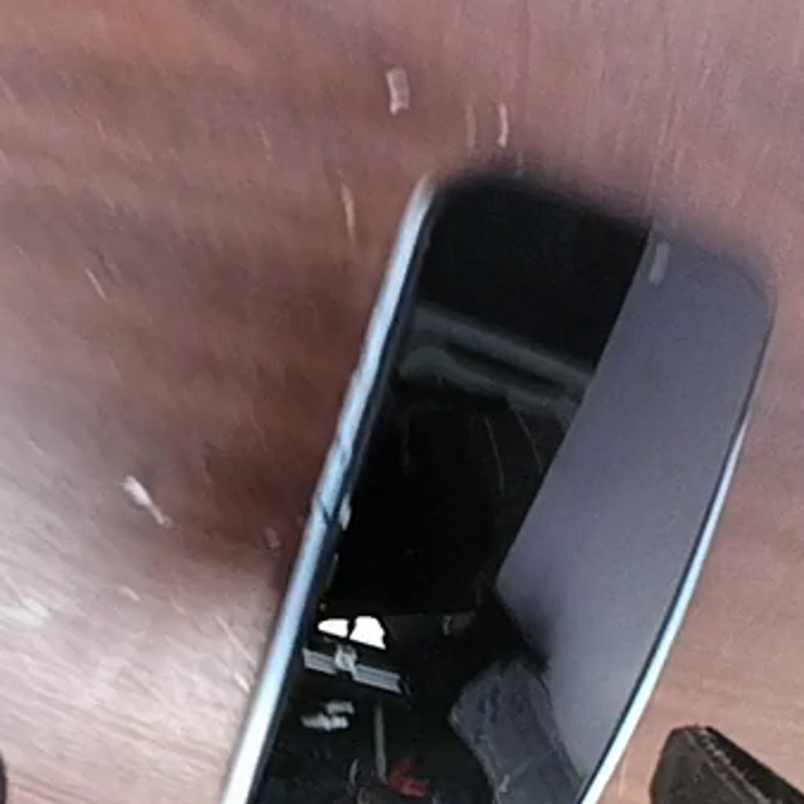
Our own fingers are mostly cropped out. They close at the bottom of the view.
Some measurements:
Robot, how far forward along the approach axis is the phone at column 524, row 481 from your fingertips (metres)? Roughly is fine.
0.06 m along the approach axis.

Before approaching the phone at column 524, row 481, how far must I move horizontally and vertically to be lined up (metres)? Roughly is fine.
Translate 0.04 m right and 0.01 m up.

